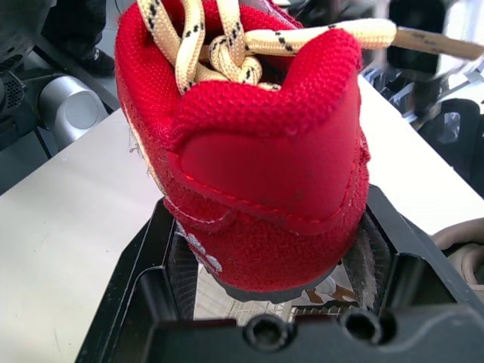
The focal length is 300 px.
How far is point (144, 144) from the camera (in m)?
0.063
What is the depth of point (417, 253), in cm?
6.3
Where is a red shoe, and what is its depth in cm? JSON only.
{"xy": [259, 170], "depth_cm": 5.3}
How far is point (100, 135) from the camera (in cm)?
34.0
